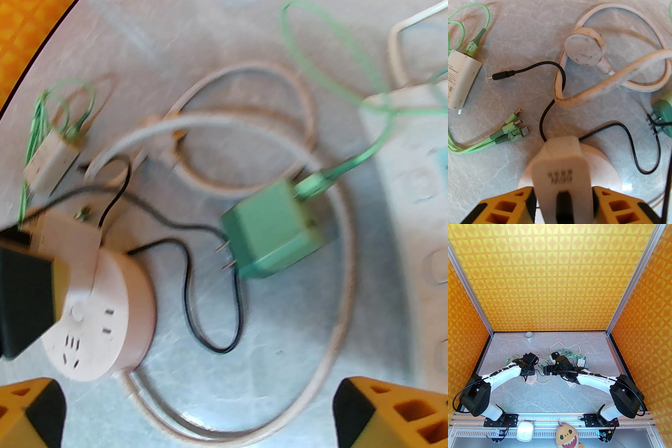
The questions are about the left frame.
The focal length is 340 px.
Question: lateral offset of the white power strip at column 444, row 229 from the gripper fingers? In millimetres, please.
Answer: About 120 millimetres right, I think.

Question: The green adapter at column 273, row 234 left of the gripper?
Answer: no

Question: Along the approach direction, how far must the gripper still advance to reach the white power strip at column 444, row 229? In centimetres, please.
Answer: 5.2 centimetres or so.

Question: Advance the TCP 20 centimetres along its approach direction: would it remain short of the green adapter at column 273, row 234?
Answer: no

